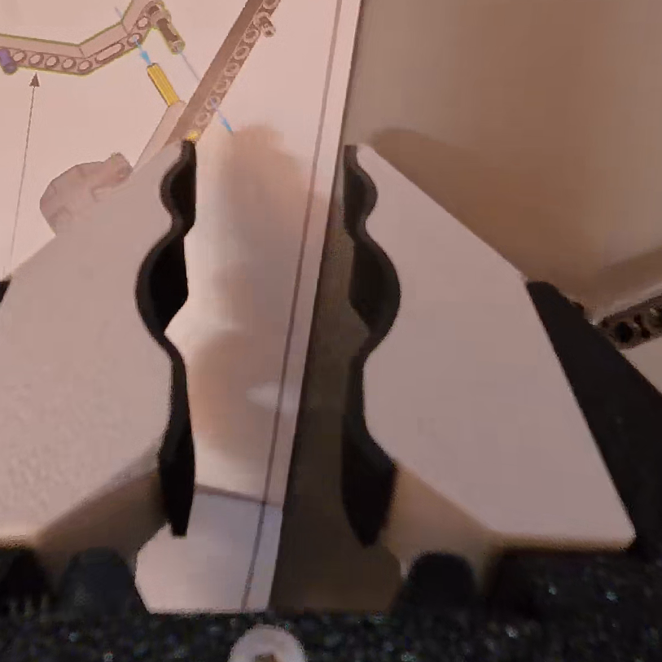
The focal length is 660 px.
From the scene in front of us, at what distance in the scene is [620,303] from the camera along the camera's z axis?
190mm

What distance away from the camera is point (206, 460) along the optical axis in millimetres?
189

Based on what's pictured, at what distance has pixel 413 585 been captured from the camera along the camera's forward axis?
65mm

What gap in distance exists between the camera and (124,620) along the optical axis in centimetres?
5.7

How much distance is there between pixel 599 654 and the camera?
0.062 meters

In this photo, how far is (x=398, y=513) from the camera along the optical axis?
0.076 metres

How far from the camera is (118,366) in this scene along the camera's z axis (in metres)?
0.081

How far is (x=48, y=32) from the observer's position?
16.4 cm

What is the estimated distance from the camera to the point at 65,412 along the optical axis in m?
0.075
